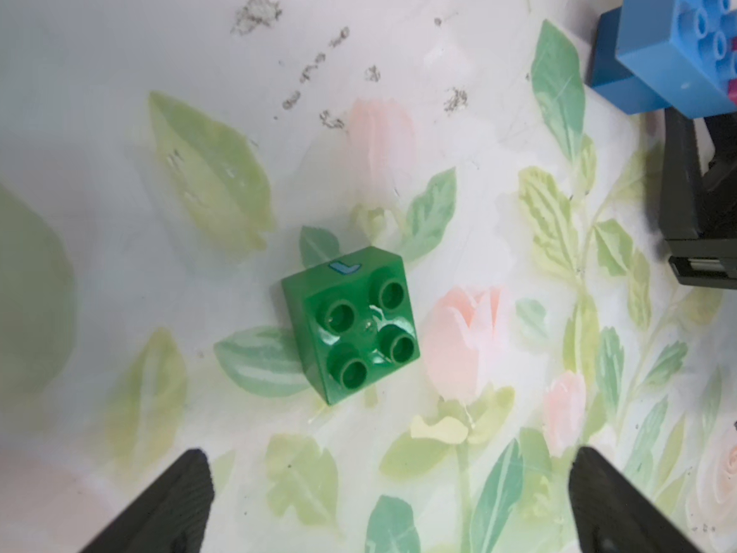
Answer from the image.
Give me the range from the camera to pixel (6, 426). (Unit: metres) 0.107 metres
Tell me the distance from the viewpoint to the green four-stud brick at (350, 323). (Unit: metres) 0.117 metres
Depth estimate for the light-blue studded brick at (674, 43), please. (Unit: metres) 0.133 metres
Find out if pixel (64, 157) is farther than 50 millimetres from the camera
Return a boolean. true
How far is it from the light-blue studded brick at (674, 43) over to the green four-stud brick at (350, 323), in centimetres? 14.1 centimetres
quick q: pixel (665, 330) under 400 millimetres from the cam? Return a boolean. true
